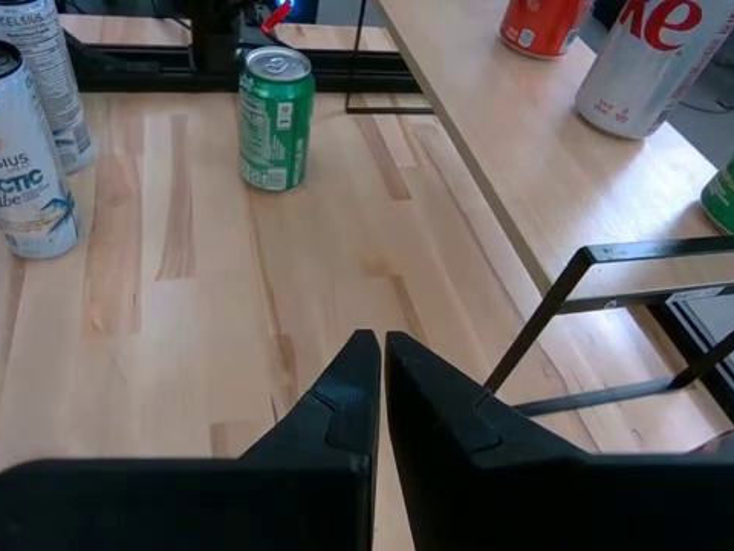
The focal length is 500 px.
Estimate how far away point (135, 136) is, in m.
0.52
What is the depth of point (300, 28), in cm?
73.2
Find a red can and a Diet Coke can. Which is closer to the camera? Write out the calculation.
Red can: at (539, 29), depth ≈ 43.0 cm
Diet Coke can: at (669, 32), depth ≈ 31.0 cm
Depths: 31.0 < 43.0
Answer: Diet Coke can
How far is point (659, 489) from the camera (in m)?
0.04
